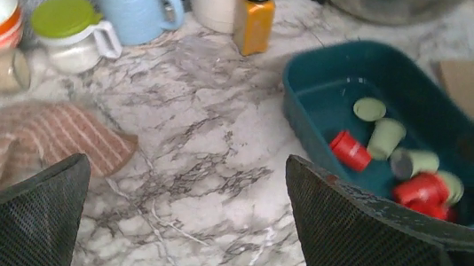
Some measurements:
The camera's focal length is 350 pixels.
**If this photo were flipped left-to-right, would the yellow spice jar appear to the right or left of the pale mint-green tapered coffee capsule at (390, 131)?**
Right.

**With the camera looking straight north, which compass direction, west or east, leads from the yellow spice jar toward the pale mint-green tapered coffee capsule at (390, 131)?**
East.

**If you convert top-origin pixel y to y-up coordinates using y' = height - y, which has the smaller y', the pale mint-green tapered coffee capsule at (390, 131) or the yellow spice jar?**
The pale mint-green tapered coffee capsule.

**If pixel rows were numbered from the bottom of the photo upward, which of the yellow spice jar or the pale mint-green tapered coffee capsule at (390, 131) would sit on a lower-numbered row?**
The pale mint-green tapered coffee capsule.

